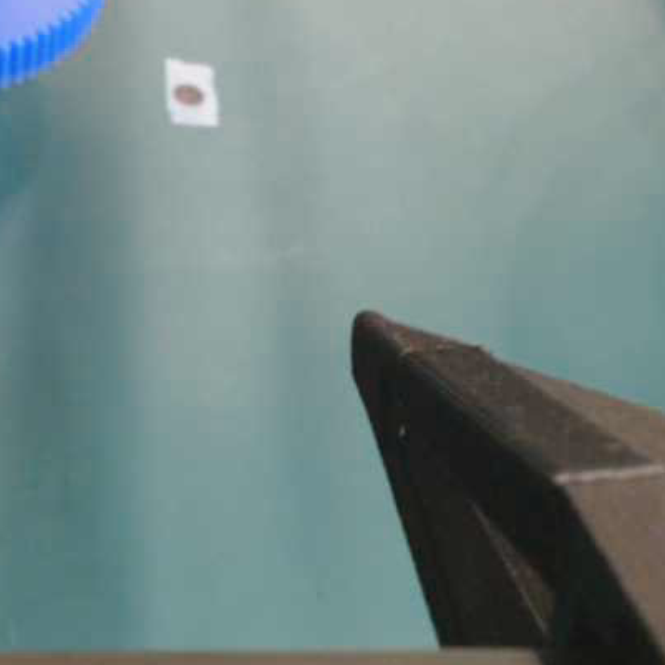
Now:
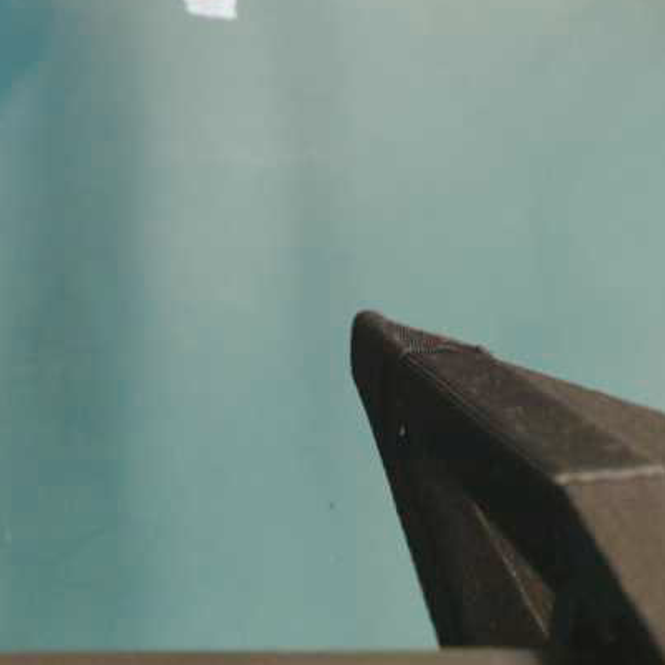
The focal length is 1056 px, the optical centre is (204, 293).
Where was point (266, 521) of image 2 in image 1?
[259, 610]
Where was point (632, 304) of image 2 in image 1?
[609, 380]
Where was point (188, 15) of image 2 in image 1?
[173, 125]
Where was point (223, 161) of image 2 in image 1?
[209, 264]
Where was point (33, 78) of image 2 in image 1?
[29, 195]
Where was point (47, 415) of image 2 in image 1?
[48, 517]
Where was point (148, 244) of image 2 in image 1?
[140, 347]
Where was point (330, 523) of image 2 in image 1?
[321, 609]
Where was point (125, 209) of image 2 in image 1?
[117, 315]
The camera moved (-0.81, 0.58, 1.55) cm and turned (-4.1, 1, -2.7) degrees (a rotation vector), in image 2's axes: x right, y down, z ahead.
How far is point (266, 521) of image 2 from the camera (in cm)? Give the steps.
Same point in image 1: (259, 610)
Lens distortion: small
Without the rotation = (259, 610) rotated by (4.1, -1, 2.7) degrees = (227, 531)
Shift in x = 227 − 266 = -39 px
Pixels from centre = 227 − 204 = 23 px
Depth = (focal length × move right − pixels from centre × move ahead) / shift = (1056 × (-0.81) − 23 × 1.55) / (-39) = (-855.36 − 35.65) / (-39) = -891.01 / (-39) = 22.8 cm
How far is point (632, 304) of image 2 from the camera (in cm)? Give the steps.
Same point in image 1: (609, 380)
Lens distortion: small
Without the rotation = (609, 380) rotated by (4.1, -1, 2.7) degrees = (584, 322)
Shift in x = 584 − 632 = -48 px
Pixels from centre = 584 − 204 = 380 px
Depth = (focal length × move right − pixels from centre × move ahead) / shift = (1056 × (-0.81) − 380 × 1.55) / (-48) = (-855.36 − 589) / (-48) = -1444.36 / (-48) = 30.1 cm
